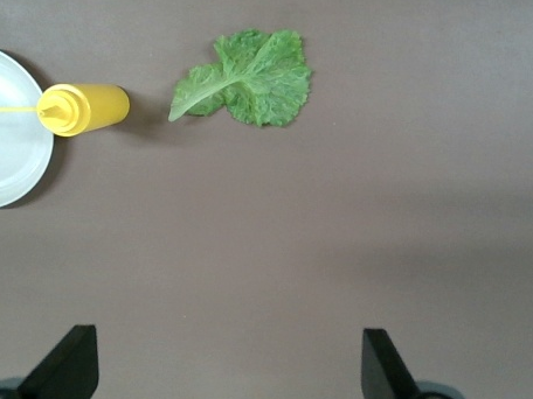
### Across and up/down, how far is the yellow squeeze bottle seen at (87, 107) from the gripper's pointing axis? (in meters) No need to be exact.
left: 0.15; up: 0.09

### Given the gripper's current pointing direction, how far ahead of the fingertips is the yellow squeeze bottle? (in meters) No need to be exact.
0.26

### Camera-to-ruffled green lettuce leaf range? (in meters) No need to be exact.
0.52

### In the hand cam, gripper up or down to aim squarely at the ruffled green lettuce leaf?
up

